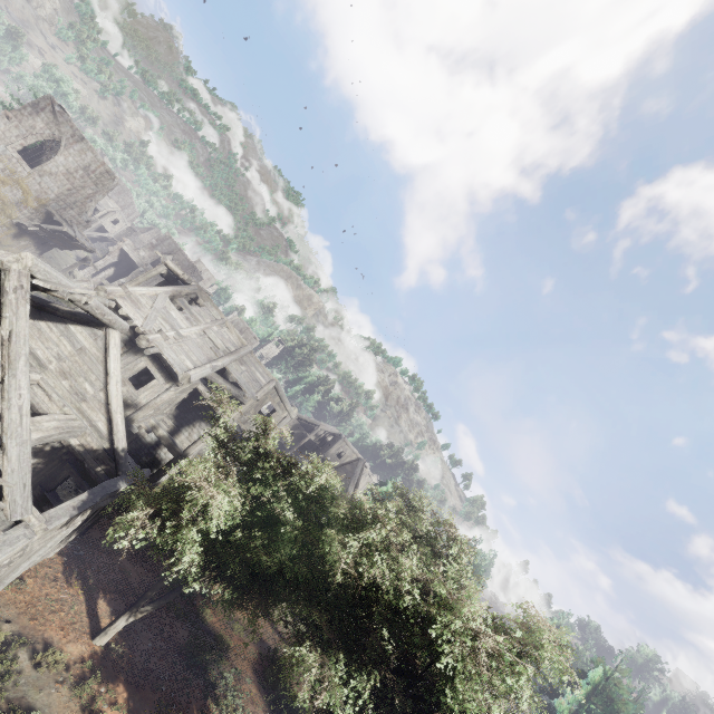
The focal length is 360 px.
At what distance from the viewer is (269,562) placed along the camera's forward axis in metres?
8.48

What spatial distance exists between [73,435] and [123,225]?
5068 centimetres

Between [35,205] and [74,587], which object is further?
[35,205]

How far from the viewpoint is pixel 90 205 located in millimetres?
30422

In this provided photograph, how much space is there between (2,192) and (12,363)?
26.4 meters

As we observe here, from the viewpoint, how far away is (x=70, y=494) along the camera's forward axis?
598 inches

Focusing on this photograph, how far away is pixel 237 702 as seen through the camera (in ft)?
37.1

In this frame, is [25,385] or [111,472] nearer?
[25,385]

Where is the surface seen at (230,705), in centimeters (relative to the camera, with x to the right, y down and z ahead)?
(-394, 1086, 1112)

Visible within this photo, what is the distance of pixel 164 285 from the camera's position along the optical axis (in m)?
22.5

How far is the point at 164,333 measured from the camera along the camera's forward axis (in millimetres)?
15500

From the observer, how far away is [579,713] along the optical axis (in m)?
21.3

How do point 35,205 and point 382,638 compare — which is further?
point 35,205

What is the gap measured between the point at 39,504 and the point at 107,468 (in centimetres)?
232

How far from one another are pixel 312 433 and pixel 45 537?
3339 centimetres

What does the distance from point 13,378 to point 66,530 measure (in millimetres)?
4638

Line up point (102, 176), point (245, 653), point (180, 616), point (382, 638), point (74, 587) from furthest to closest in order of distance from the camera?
point (102, 176), point (245, 653), point (180, 616), point (74, 587), point (382, 638)

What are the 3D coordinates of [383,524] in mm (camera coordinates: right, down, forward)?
(664, 4251, 9039)

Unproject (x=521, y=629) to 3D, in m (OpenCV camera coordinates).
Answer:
(3.42, 5.67, 7.42)

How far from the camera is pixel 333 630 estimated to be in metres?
8.21

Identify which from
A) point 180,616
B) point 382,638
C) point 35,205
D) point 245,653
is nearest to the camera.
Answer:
point 382,638

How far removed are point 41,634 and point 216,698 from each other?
17.4 ft

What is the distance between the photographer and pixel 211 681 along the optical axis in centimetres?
1119
